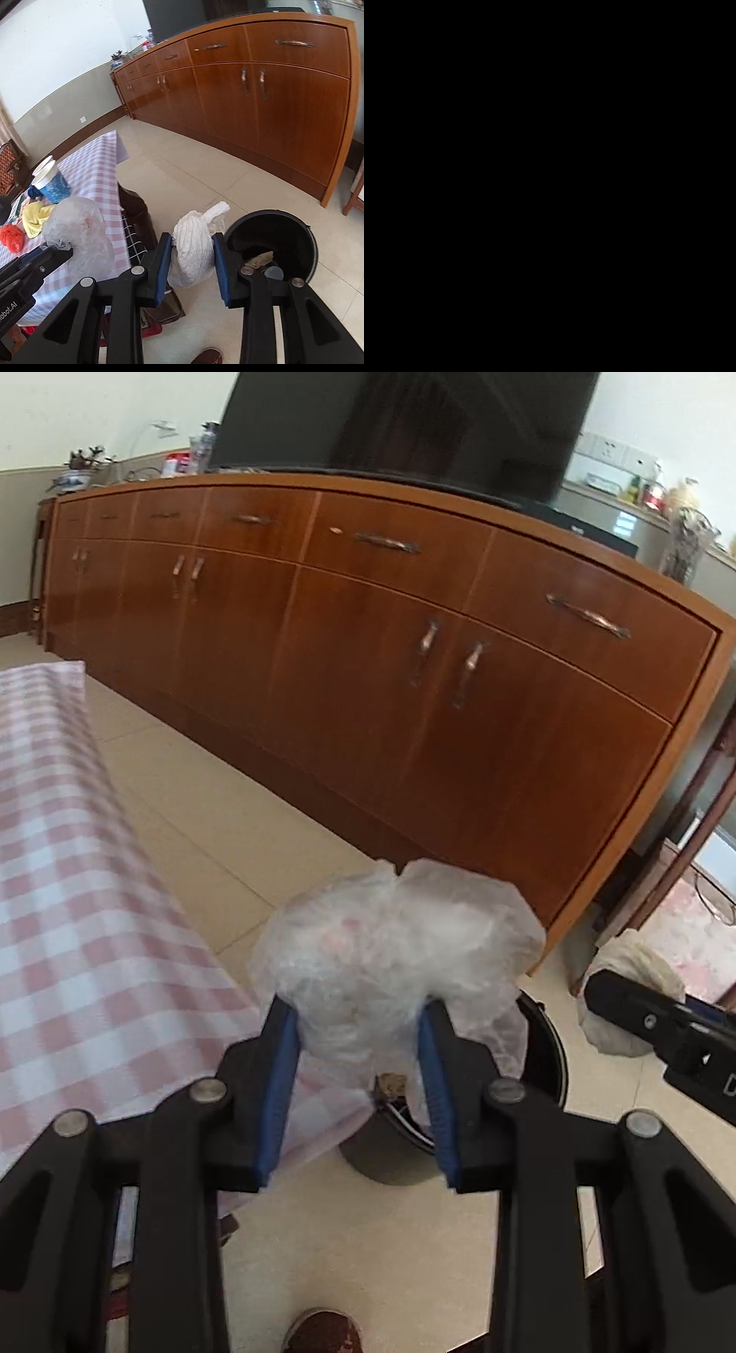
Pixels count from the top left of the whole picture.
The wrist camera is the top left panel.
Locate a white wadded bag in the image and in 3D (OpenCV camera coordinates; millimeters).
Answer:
[195,246], at (7, 36, 91)

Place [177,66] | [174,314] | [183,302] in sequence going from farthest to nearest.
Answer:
[177,66]
[183,302]
[174,314]

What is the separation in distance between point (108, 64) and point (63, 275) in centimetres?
281.8

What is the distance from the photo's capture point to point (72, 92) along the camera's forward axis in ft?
6.28

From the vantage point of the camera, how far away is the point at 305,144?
53.4cm

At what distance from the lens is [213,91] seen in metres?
0.79

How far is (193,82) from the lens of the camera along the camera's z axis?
2.829 ft

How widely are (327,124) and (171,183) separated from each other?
81.6 centimetres

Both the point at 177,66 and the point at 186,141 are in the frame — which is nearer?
the point at 177,66

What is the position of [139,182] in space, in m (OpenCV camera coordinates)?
(-0.269, 0.001, 1.068)

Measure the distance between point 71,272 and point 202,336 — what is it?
20.52 inches

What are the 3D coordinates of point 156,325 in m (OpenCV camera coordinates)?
(-0.082, 0.410, 0.365)

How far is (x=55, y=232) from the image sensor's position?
9.9 centimetres

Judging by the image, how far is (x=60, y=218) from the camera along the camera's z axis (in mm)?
103

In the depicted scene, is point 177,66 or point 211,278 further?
point 177,66

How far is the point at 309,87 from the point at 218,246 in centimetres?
61.0

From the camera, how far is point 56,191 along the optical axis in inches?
10.55

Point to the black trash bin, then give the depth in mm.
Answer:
(305, 232), 324 mm

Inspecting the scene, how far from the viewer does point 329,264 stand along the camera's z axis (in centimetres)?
39.7
